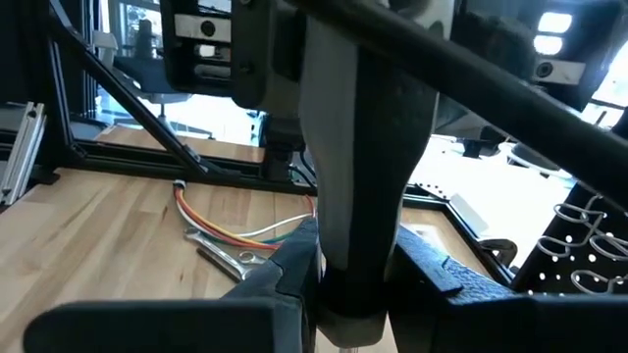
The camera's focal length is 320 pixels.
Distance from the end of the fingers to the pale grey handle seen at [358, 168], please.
4.4 cm.

